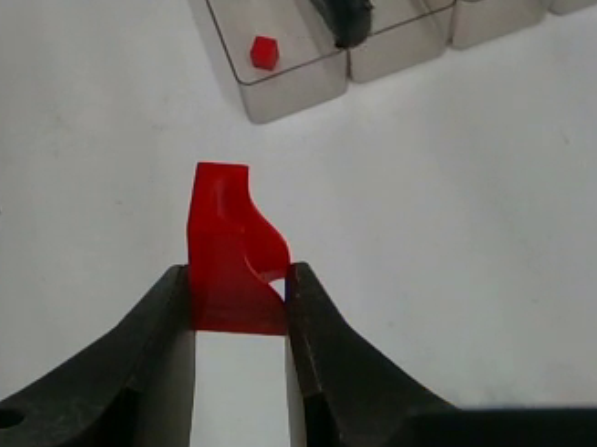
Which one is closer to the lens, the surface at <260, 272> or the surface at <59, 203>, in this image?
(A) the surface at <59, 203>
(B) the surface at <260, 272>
B
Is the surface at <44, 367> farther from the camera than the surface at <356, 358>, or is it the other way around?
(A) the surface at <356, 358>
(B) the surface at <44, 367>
B
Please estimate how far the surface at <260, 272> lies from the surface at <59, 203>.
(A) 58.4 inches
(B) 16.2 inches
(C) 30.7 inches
B
